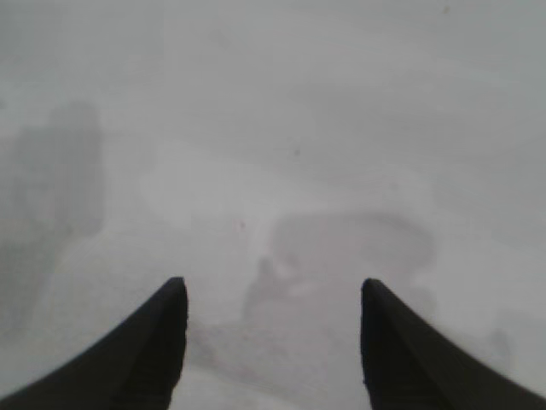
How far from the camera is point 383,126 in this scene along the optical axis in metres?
0.259

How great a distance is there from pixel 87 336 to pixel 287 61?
0.657 feet

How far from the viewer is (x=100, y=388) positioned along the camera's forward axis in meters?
0.071

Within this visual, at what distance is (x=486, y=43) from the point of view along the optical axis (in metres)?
0.265

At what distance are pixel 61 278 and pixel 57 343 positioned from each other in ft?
0.119

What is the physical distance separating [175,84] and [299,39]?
0.084m

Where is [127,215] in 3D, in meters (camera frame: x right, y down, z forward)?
(-0.090, 0.012, 0.267)

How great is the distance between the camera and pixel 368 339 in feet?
0.367

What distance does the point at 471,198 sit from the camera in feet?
0.810

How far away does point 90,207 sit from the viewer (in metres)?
0.270

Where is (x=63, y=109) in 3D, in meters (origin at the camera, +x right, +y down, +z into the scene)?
(-0.137, -0.055, 0.287)

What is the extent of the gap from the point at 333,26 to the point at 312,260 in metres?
0.148

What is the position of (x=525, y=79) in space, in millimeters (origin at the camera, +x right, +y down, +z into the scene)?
(145, -68, 258)

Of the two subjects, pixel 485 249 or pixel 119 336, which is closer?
pixel 119 336

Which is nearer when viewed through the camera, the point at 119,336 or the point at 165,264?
the point at 119,336

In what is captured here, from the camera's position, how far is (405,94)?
0.860 ft

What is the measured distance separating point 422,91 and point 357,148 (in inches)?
2.04

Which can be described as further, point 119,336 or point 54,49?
point 54,49

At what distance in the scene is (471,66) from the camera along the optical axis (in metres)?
0.262

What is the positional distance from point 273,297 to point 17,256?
0.515ft

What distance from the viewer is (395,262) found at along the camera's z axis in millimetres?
243
